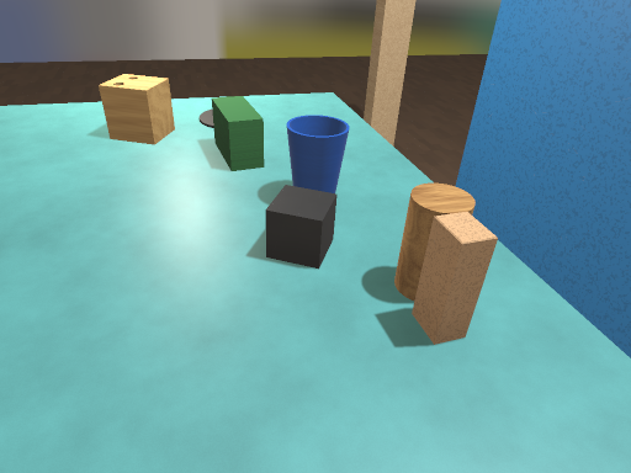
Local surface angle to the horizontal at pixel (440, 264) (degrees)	90
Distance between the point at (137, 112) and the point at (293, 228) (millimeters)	346
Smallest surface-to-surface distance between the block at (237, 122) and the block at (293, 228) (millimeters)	149
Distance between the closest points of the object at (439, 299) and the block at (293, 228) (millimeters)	94
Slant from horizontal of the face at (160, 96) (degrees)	90
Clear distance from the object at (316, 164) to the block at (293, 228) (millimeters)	48
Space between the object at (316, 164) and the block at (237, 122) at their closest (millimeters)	68
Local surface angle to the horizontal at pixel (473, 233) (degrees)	0
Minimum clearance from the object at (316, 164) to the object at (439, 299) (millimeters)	174
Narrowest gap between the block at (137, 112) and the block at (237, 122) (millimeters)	77
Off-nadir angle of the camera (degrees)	56
